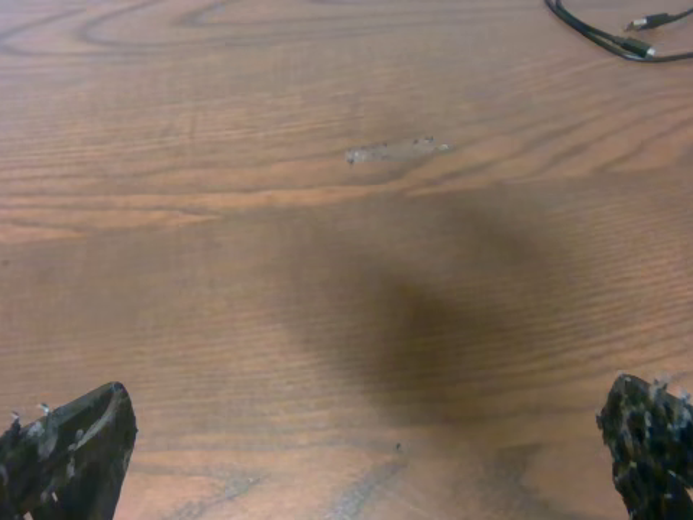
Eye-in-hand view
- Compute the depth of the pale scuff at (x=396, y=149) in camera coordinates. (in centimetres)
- 37.3 centimetres
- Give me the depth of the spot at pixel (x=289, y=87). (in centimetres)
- 41.5 centimetres
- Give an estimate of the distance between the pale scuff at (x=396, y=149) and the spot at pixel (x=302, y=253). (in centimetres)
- 11.6 centimetres
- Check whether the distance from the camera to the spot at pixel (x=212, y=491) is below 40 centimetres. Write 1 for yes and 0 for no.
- 1
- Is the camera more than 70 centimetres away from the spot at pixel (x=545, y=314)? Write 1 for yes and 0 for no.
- 0
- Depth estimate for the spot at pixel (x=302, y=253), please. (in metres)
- 0.336 metres
